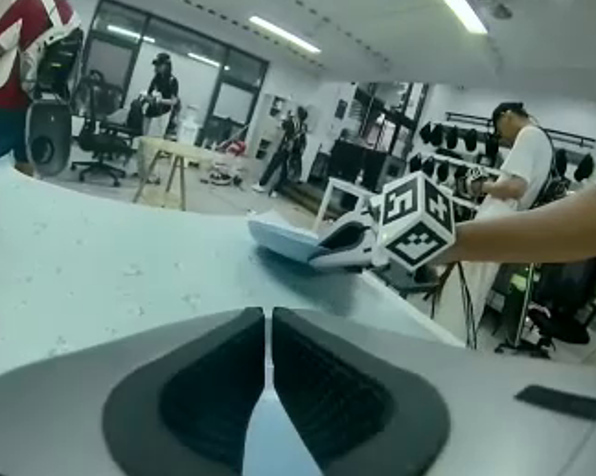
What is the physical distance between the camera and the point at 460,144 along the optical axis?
308.6 cm

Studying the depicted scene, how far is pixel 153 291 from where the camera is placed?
0.345m

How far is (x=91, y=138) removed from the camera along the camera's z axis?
2.370 metres

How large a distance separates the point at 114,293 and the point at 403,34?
4232 millimetres

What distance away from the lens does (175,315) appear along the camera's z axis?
32.7 centimetres

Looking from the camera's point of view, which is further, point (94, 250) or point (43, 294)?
point (94, 250)

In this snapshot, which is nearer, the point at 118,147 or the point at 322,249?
the point at 322,249

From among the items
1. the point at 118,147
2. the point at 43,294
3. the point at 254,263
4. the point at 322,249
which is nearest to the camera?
the point at 43,294

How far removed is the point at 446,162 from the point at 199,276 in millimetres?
3476

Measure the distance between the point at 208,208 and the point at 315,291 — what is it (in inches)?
117.79

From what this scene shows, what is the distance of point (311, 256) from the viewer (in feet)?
1.404

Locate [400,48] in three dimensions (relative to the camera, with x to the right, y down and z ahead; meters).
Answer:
(1.646, -2.776, 3.494)

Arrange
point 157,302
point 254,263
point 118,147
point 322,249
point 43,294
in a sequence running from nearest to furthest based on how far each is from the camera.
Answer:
1. point 43,294
2. point 157,302
3. point 322,249
4. point 254,263
5. point 118,147

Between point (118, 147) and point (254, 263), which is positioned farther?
point (118, 147)

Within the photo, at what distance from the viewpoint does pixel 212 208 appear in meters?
3.294

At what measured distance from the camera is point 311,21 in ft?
10.700

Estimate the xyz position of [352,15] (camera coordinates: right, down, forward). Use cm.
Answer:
(81.9, -291.0, 294.3)

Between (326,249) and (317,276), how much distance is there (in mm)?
146

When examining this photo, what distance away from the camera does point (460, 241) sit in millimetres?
352

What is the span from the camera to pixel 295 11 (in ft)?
10.029

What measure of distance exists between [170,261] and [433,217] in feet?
1.227

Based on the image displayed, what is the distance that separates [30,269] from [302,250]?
1.217 ft

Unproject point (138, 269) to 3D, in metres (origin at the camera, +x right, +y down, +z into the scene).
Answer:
(-0.225, 0.053, 0.368)
